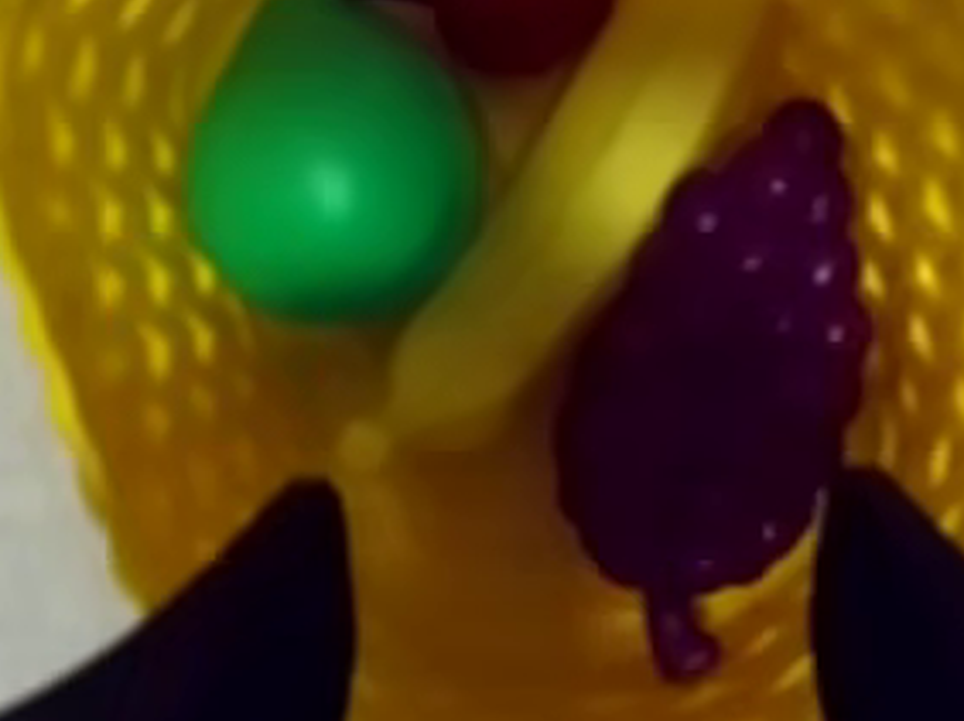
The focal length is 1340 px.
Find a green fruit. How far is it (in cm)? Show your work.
Pixel: (329, 162)
Edges: (215, 269), (430, 54)
Apparent size = √((430 - 215)² + (269 - 54)²) = 304 px
Real size ≈ 6.3 cm
Distance = focal length × real size / apparent size = 1340 × 6.3 / 304 = 27.8 cm
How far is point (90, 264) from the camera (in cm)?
22.7
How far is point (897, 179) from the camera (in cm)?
28.6
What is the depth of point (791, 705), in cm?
26.9
